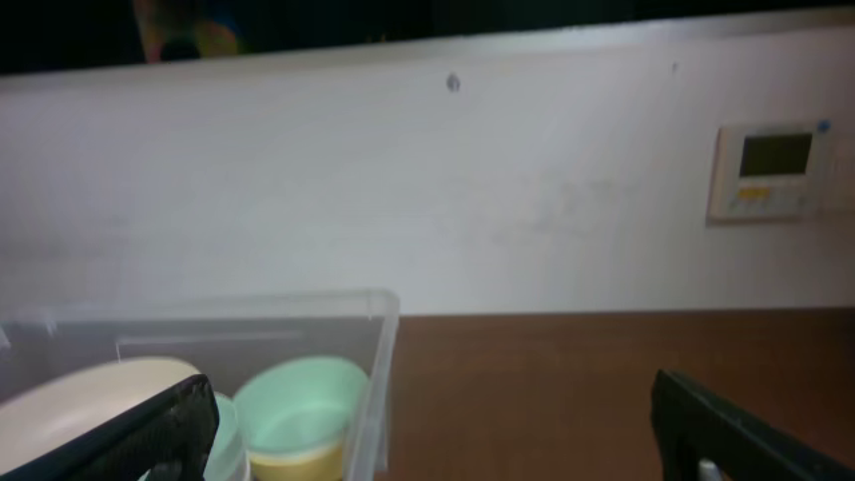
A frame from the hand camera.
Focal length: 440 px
1. Please say if the container located at (235, 336) is on the left or right of the tool.
left
2. Going 60 cm along the direction the fingers point: short of the container located at (235, 336) still?
No.
